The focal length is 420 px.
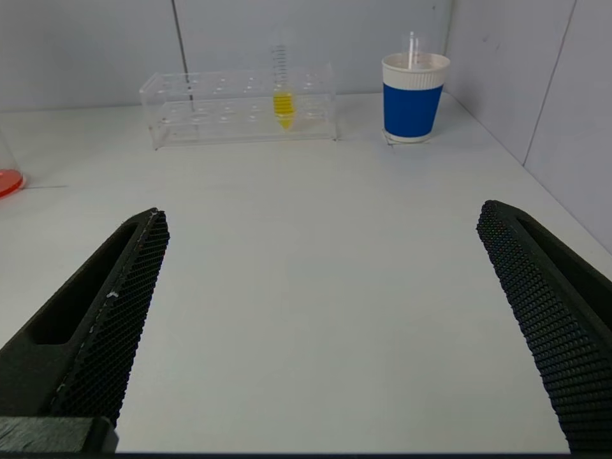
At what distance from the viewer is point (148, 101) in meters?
0.538

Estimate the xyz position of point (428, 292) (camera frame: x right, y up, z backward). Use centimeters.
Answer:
(9.0, -4.7, -31.0)

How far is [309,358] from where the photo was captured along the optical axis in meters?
0.265

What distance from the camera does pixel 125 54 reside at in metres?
0.624

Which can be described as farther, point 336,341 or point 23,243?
point 23,243

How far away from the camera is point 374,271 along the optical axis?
1.081ft

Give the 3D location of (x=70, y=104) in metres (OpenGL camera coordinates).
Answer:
(-0.386, 0.205, -0.665)

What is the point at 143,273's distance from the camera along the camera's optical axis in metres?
0.101

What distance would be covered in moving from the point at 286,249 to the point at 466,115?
0.380 metres

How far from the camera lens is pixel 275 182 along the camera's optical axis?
449mm

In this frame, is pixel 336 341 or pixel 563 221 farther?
pixel 563 221

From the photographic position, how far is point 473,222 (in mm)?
382

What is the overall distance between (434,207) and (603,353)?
33.9 centimetres

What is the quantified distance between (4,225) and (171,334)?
0.809ft

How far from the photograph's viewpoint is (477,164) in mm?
470

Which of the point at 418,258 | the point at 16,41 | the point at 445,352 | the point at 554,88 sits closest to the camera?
the point at 445,352

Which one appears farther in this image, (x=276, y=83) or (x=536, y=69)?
(x=276, y=83)

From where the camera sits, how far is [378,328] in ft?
0.930

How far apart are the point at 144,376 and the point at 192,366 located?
0.098 ft

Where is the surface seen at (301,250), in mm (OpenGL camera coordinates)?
(-5, -18, -354)

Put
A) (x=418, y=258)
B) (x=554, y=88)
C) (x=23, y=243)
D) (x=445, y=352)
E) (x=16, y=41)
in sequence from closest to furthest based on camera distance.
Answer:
(x=445, y=352) → (x=418, y=258) → (x=23, y=243) → (x=554, y=88) → (x=16, y=41)

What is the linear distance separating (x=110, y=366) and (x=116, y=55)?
2.183ft

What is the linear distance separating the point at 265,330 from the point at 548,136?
0.341 meters
